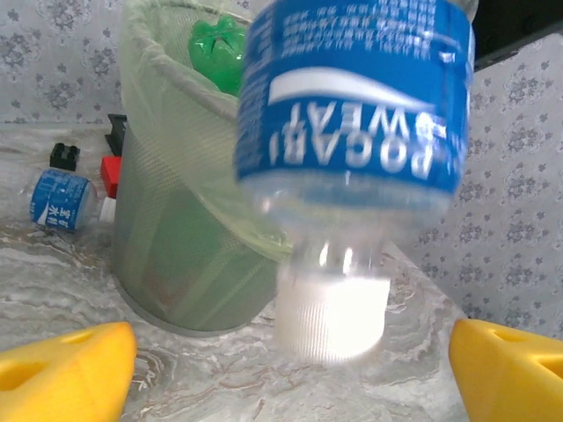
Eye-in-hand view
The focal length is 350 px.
- To avoid crossing, the arm entering from the image's left edge should take which object, the green bottle located at x=215, y=47 or the blue-labelled bottle located at x=350, y=153?
- The green bottle
- In a depth image where larger numbers mean farther from the camera, which would have the larger value, the green bottle located at x=215, y=47 or the blue-labelled bottle located at x=350, y=153?
- The green bottle
- Which object has less sideways clearance from the picture's left border, the blue-labelled bottle located at x=350, y=153 or the green bottle located at x=215, y=47?
- The green bottle
- Suppose the wrist-camera picture is spun 180 degrees. Of the green bottle located at x=215, y=47 or the blue-labelled bottle located at x=350, y=153, which ends up closer to the image's top?
- The blue-labelled bottle
